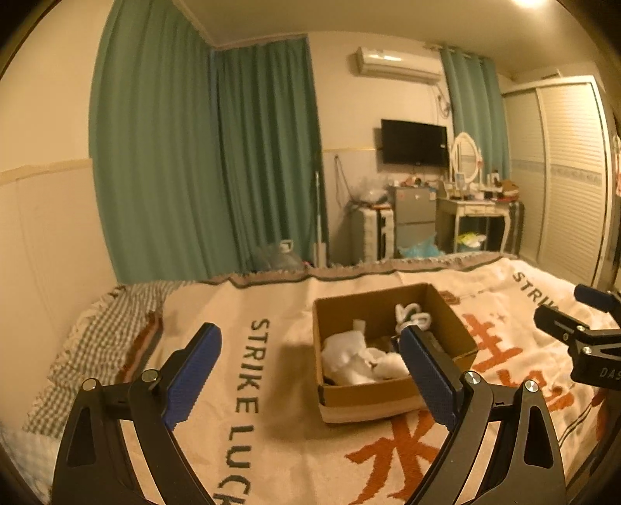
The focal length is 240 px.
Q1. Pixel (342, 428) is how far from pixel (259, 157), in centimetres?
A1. ~218.2 centimetres.

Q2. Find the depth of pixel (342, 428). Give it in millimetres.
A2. ~277 millimetres.

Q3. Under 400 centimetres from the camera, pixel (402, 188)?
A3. Yep.

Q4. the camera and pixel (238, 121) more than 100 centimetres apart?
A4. Yep.

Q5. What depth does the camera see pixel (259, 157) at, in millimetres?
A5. ~2036 millimetres.

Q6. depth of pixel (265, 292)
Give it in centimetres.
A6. ~61.2 centimetres.

